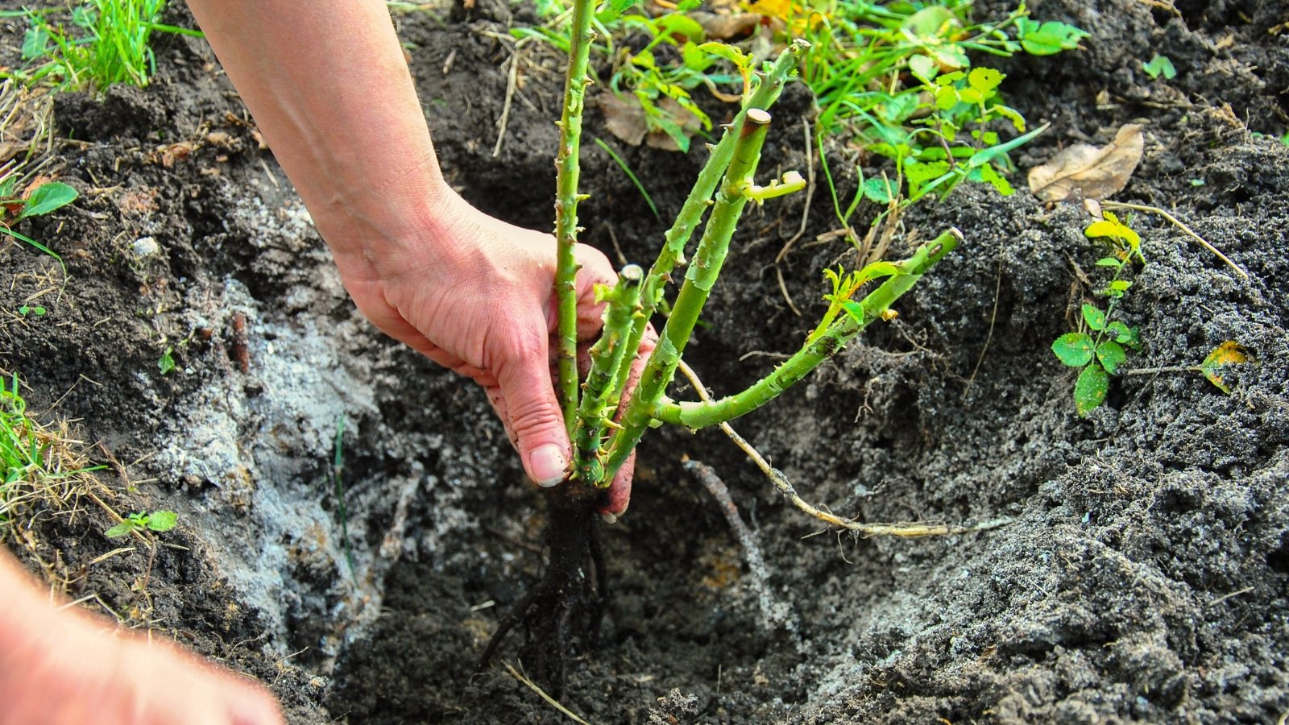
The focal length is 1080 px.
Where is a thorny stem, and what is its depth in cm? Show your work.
Pixel: (704, 197)
Endpoints: (614, 388), (794, 40)
Span in the image = √((794 − 614)² + (388 − 40)²) = 392 px
Physical span ≈ 16.8 cm
Distance from the camera = focal length × physical span / span in the image = 1080 × 16.8 / 392 = 46.3 cm
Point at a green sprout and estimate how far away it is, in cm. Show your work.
Pixel: (1101, 323)
Endpoints: (1083, 413), (1121, 222)
Span in the image = √((1121 − 1083)² + (413 − 222)²) = 195 px
Physical span ≈ 9.8 cm
Distance from the camera = focal length × physical span / span in the image = 1080 × 9.8 / 195 = 54.3 cm
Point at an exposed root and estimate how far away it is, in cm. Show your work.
Pixel: (826, 515)
Endpoints: (680, 368), (1002, 525)
Span in the image = √((1002 − 680)² + (525 − 368)²) = 358 px
Physical span ≈ 18.2 cm
Distance from the camera = focal length × physical span / span in the image = 1080 × 18.2 / 358 = 54.9 cm
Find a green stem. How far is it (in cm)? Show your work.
Pixel: (693, 289)
Endpoints: (610, 478), (764, 111)
Span in the image = √((764 − 610)² + (478 − 111)²) = 398 px
Physical span ≈ 16.8 cm
Distance from the camera = focal length × physical span / span in the image = 1080 × 16.8 / 398 = 45.6 cm
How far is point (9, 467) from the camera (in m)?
0.502
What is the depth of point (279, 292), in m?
0.669
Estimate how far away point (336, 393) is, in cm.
68.2
